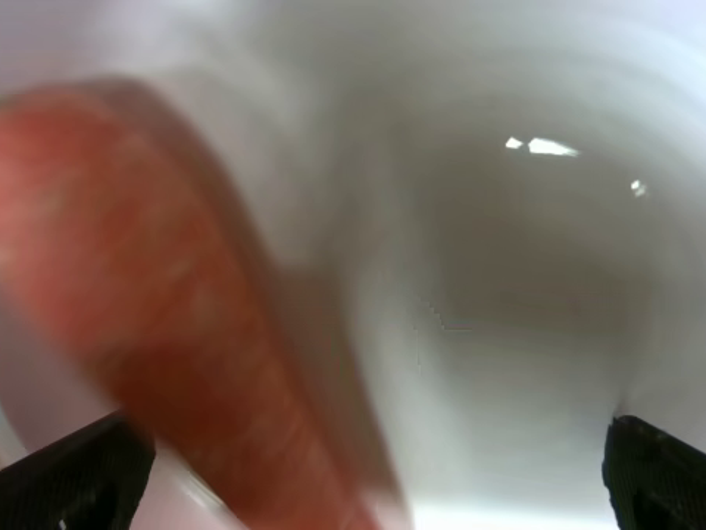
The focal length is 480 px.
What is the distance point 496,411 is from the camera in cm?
10.0

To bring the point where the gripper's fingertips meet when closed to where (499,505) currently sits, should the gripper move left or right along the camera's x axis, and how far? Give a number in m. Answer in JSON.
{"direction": "right", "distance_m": 0.030}

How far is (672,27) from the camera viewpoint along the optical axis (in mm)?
68

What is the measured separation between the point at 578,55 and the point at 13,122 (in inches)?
3.78

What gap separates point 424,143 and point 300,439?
0.218 feet

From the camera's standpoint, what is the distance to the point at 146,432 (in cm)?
9.4

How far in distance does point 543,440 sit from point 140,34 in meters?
0.11

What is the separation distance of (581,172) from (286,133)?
5.1 cm

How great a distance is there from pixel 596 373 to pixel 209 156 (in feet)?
0.28

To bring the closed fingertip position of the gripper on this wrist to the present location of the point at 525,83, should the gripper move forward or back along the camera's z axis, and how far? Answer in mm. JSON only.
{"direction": "back", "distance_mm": 20}

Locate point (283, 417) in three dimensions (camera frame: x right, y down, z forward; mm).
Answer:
(-14, 32, 101)

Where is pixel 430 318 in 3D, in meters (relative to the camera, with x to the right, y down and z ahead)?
(0.016, 0.011, 0.095)

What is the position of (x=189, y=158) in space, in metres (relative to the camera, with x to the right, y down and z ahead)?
(-0.030, -0.020, 0.090)

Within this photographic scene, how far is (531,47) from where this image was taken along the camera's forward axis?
72 millimetres

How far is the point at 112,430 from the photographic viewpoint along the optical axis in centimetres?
8.5

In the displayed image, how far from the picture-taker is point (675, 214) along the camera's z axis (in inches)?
3.08

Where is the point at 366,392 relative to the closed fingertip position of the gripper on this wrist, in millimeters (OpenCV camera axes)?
(-1, -6, 9)

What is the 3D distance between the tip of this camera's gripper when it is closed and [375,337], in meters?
0.02

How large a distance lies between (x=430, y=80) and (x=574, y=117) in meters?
0.02

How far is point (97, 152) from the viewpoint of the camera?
8.8cm

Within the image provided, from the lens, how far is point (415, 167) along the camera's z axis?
0.08 meters

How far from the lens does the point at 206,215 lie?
0.09 metres
